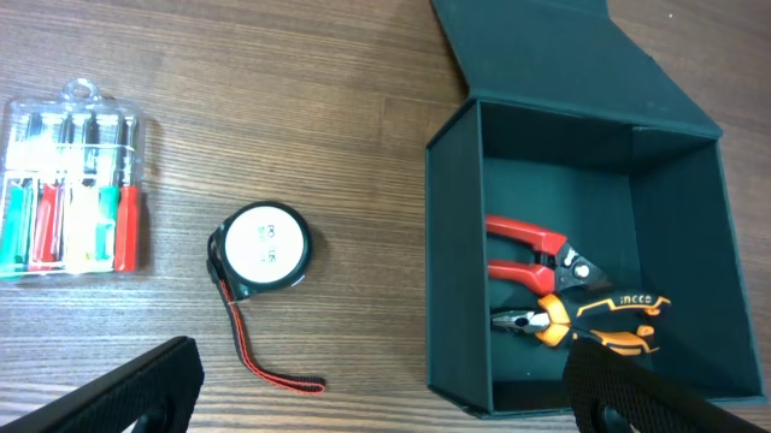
<question>Would you agree or disagree with calling it a mistake to say the tape measure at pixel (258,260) is right of the gripper from the camera's view? Return JSON.</question>
<answer>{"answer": "agree"}</answer>
<question>Sharing only one half of the picture, right or left, which half would mostly show the tape measure? Return JSON.</question>
<answer>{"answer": "left"}</answer>
<question>If the gripper is at the image centre, which way, left or right, must it move in the image to get away from the box at pixel (574,150)? Return JSON.</question>
<answer>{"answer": "left"}</answer>
<question>Would the box at pixel (574,150) mostly fit inside a crop of the image's right half? Return JSON.</question>
<answer>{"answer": "yes"}</answer>
